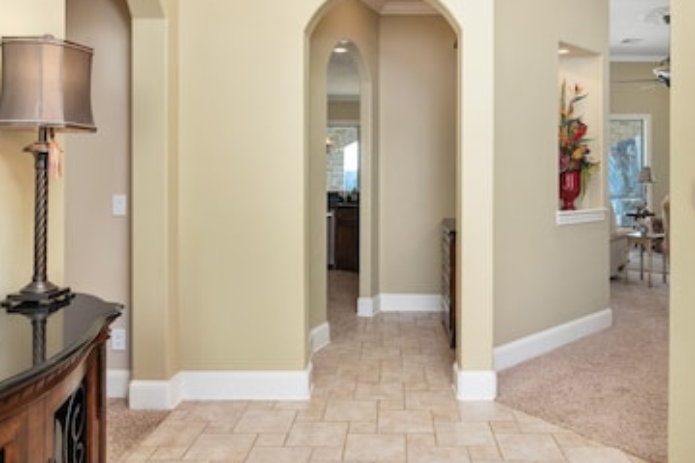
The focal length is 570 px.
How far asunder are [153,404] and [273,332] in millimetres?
762

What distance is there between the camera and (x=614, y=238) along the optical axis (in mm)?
6486

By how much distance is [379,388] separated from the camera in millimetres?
3655

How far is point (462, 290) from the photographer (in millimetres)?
3386

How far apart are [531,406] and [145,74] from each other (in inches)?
115

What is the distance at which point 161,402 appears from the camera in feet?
11.4

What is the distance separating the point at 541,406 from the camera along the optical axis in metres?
3.31

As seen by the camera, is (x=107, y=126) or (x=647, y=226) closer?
(x=107, y=126)

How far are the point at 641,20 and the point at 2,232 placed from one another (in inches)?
315

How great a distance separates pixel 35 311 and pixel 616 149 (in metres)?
9.81

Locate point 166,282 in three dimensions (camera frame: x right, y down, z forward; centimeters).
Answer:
(-101, 28, 340)

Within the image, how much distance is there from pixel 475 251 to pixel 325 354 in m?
1.60

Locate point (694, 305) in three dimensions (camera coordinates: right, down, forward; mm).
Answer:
(1270, 271, 1988)

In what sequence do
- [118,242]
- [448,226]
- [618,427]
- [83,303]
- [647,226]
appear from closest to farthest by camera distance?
[83,303], [618,427], [118,242], [448,226], [647,226]

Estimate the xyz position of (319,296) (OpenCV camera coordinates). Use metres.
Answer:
(-0.20, 0.49, 4.57)

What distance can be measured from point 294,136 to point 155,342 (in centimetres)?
143

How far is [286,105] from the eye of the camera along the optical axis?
3359 millimetres

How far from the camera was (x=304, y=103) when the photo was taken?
3362 millimetres

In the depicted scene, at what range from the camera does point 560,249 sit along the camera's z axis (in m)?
4.30

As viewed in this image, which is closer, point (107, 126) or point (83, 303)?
point (83, 303)

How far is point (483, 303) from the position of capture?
133 inches

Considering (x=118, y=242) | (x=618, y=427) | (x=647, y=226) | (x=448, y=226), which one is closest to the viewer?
(x=618, y=427)
